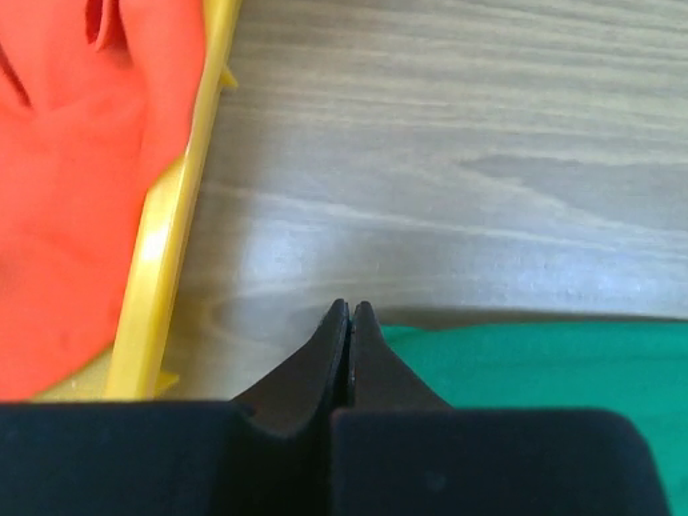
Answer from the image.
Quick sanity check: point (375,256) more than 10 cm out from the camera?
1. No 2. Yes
2
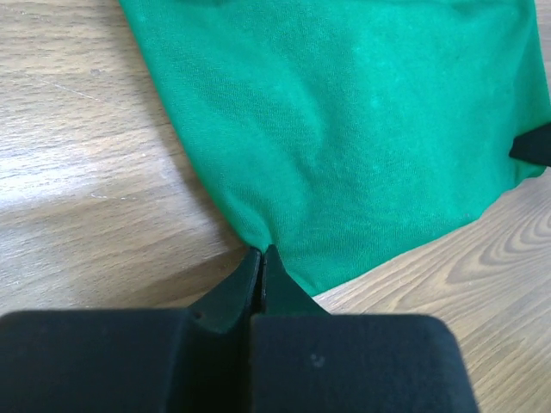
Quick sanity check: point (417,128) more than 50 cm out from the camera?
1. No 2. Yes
1
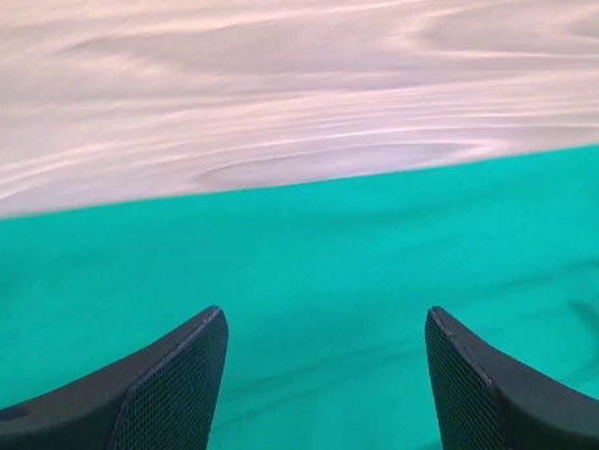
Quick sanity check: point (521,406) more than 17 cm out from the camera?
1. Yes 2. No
2
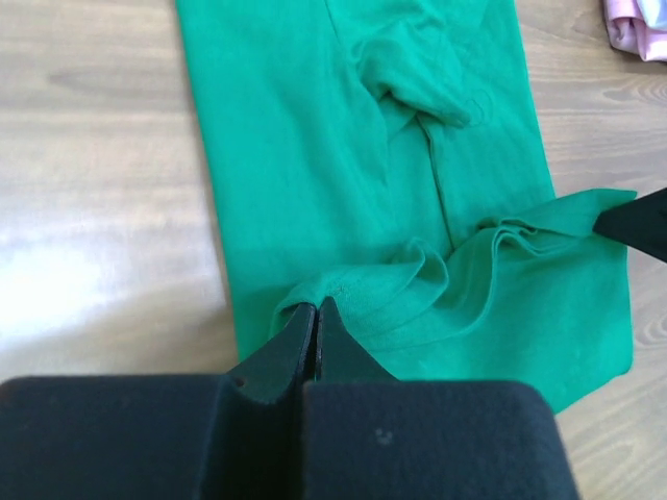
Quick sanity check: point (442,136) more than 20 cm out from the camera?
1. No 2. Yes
2
